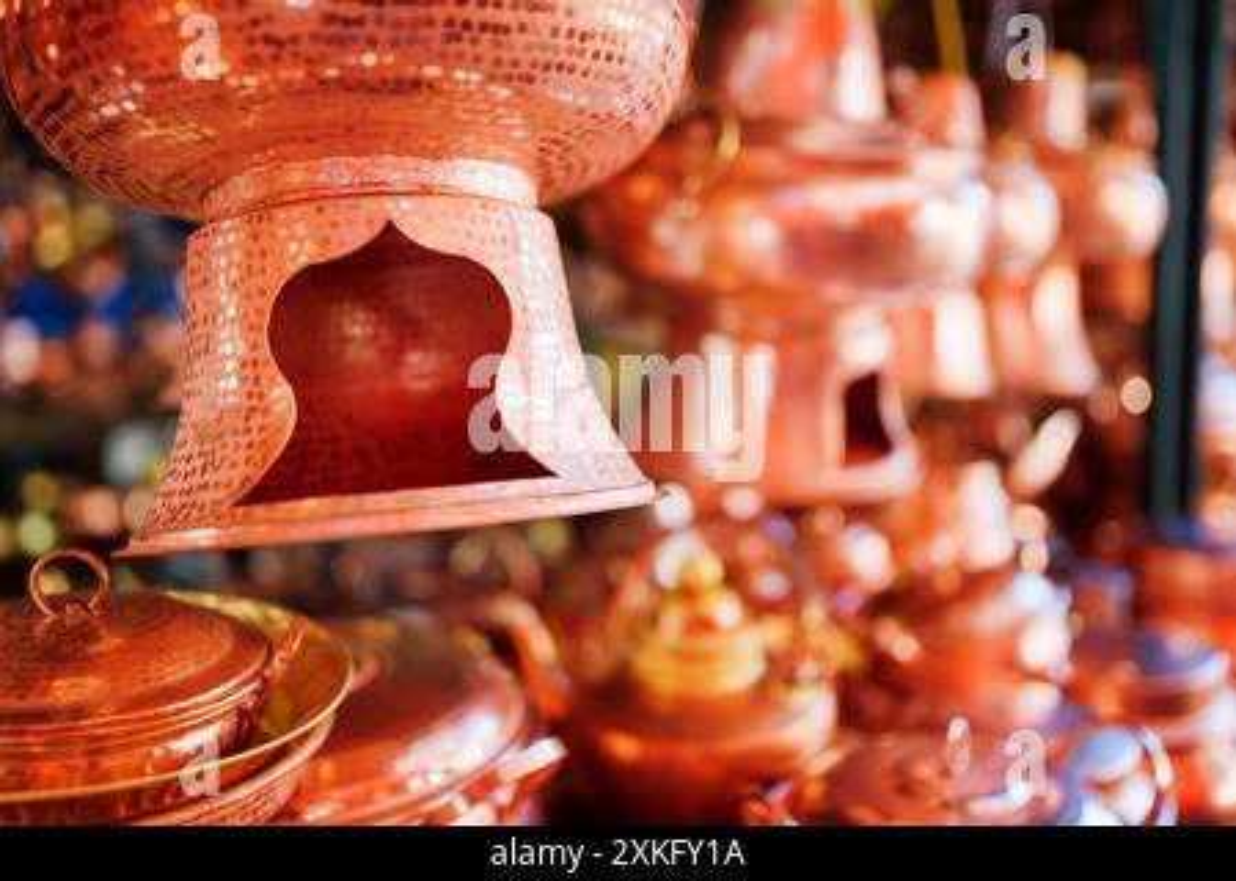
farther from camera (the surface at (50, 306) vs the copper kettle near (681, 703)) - The surface at (50, 306).
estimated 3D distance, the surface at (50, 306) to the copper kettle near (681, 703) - 519 mm.
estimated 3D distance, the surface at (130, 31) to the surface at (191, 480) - 176 mm.
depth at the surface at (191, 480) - 690 mm.
